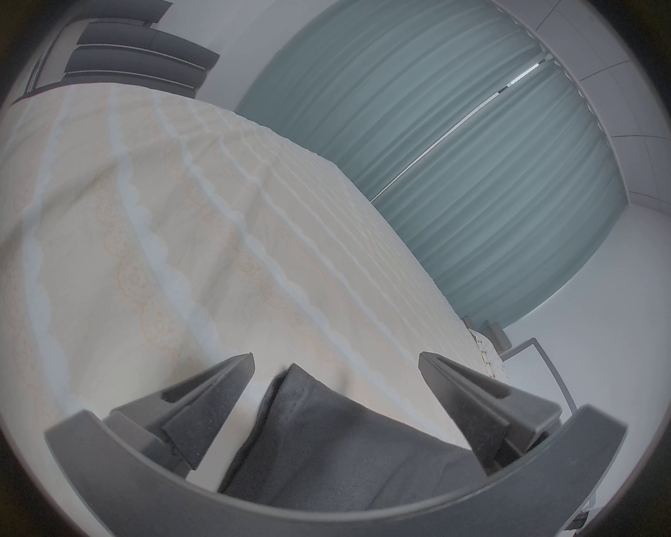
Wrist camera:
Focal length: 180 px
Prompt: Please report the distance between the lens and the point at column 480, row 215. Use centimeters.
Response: Approx. 105.5 centimeters

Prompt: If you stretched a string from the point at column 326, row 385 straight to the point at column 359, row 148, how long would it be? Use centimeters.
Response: Approx. 139.8 centimeters

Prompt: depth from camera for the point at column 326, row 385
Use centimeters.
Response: Approx. 11.7 centimeters

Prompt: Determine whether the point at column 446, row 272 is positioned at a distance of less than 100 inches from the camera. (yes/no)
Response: Yes

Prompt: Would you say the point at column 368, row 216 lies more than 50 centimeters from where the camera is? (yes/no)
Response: Yes

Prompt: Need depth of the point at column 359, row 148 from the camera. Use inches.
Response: Approx. 44.7 inches

